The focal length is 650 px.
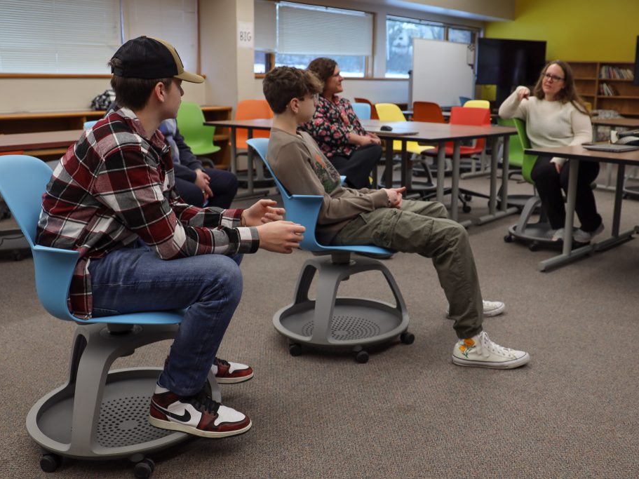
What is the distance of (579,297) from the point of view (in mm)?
3071

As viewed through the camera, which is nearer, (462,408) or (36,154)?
(462,408)

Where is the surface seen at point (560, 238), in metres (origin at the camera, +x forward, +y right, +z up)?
(3.88, 1.45, 0.00)

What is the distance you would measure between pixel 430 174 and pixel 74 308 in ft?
14.8

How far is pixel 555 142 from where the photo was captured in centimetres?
400

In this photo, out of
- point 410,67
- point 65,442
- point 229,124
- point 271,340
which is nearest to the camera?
point 65,442

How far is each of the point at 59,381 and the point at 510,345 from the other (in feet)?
5.39

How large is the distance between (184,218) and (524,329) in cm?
153

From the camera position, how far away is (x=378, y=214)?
2377 mm

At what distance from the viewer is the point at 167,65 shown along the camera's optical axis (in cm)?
162

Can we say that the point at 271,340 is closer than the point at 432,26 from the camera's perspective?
Yes

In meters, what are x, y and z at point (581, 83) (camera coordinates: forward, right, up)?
(9.89, 4.03, 2.40)

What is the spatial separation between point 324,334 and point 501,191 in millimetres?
3079

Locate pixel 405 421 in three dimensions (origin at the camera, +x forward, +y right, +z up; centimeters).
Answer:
(192, 26, -54)

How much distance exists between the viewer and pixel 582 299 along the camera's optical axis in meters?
3.03

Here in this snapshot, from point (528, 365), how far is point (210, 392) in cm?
116

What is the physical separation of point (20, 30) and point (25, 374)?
173 inches

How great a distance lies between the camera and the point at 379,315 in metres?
2.67

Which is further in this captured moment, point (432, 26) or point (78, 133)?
point (432, 26)

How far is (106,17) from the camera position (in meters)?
6.18

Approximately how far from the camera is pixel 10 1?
5531 mm

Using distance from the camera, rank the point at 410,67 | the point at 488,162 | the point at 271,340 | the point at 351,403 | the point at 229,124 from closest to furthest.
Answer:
the point at 351,403
the point at 271,340
the point at 229,124
the point at 488,162
the point at 410,67

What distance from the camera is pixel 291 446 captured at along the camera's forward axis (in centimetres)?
179
